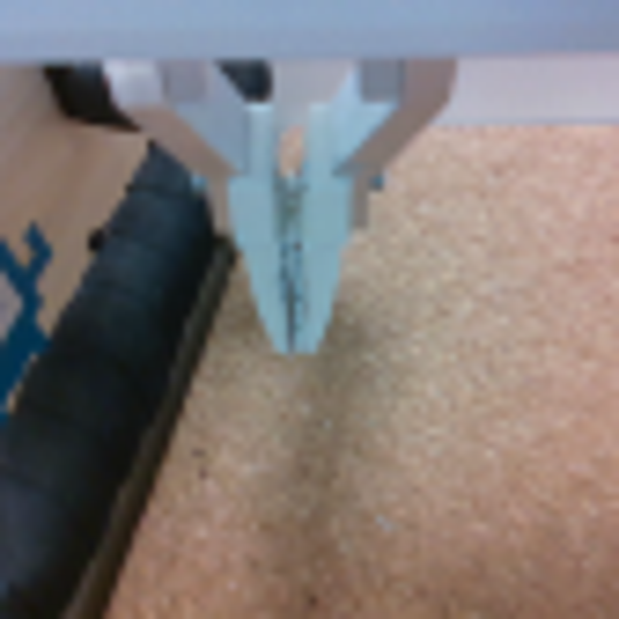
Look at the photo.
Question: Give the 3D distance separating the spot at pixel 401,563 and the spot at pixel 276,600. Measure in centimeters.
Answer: 5.0 cm.

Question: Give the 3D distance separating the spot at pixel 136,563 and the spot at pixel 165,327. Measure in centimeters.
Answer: 16.0 cm.

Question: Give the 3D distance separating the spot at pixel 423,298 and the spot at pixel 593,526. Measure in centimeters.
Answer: 13.4 cm.

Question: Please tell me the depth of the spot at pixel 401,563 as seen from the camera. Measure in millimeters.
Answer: 302 mm.

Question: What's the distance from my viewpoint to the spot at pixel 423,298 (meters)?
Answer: 0.383 m.

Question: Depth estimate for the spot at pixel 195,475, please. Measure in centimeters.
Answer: 34.1 cm.

